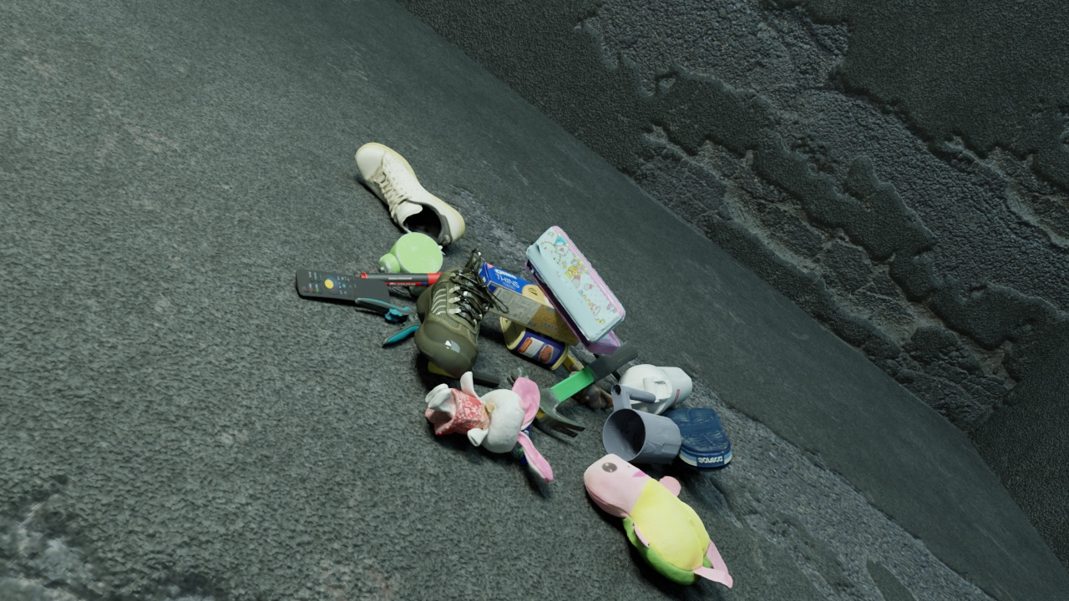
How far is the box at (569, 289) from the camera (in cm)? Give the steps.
Opposite edges: (538, 239), (620, 346)
True size parallel to the image plane ≈ 21.4 cm
Apparent size = √((620 - 538)² + (346 - 239)²) = 135 px
Focal length ≈ 770 px
Depth = focal length · true size / apparent size = 770 · 21.4 / 135 = 122.1 cm
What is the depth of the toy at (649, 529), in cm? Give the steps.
Opposite edges: (609, 454), (729, 588)
True size parallel to the image plane ≈ 24.3 cm
Apparent size = √((729 - 609)² + (588 - 454)²) = 180 px
Depth = focal length · true size / apparent size = 770 · 24.3 / 180 = 104.0 cm
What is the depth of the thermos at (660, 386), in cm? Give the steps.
Opposite edges: (619, 383), (692, 383)
True size parallel to the image plane ≈ 13.5 cm
Apparent size = 692 - 619 = 73 px
Depth = focal length · true size / apparent size = 770 · 13.5 / 73 = 142.4 cm
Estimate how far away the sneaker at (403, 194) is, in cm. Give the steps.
Opposite edges: (358, 148), (453, 242)
True size parallel to the image plane ≈ 24.0 cm
Apparent size = √((453 - 358)² + (242 - 148)²) = 134 px
Depth = focal length · true size / apparent size = 770 · 24.0 / 134 = 137.9 cm
